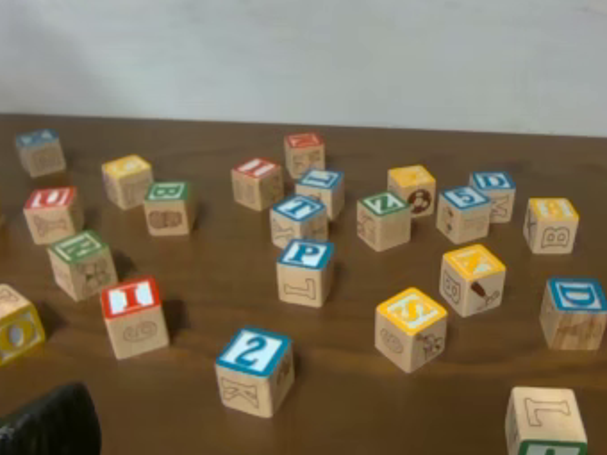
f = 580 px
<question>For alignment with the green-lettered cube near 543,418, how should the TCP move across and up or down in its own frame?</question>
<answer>The gripper should go 71mm to the right and 115mm down.</answer>
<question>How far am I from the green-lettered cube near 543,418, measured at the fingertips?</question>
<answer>184mm, roughly.</answer>
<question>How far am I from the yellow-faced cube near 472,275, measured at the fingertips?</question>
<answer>256mm, roughly.</answer>
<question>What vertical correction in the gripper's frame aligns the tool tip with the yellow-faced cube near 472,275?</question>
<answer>The TCP, moving up or down in the end effector's frame to center on the yellow-faced cube near 472,275, needs to go 103mm down.</answer>
